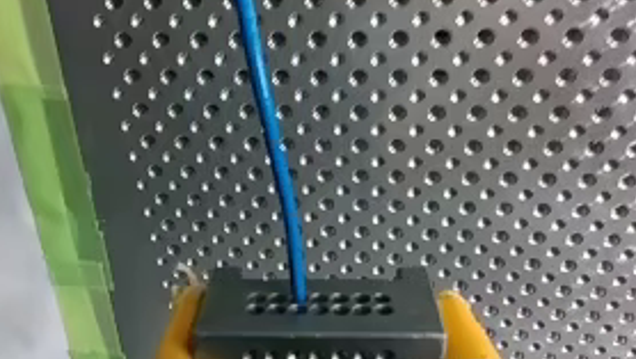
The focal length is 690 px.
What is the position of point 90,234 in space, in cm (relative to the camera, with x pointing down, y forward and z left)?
(3.5, 43.9, 14.6)

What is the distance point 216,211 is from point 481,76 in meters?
0.17

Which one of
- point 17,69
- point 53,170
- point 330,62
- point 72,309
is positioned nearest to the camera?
point 330,62

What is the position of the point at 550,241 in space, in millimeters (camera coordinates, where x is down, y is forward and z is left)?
(36, 397, -133)

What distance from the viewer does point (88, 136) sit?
1.297 feet

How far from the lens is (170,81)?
371mm

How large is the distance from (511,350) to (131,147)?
27.6 cm

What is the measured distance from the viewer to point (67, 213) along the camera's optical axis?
1.417 feet

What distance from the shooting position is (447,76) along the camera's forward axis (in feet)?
1.15

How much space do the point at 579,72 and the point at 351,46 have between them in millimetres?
111

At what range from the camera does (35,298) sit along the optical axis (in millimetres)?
485

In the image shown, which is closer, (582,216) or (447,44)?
(447,44)

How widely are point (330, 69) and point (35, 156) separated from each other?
188 mm

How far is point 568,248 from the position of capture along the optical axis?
39.8cm

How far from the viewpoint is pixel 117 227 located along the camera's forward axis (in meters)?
0.43

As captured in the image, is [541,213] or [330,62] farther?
[541,213]

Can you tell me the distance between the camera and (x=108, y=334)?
0.49 m
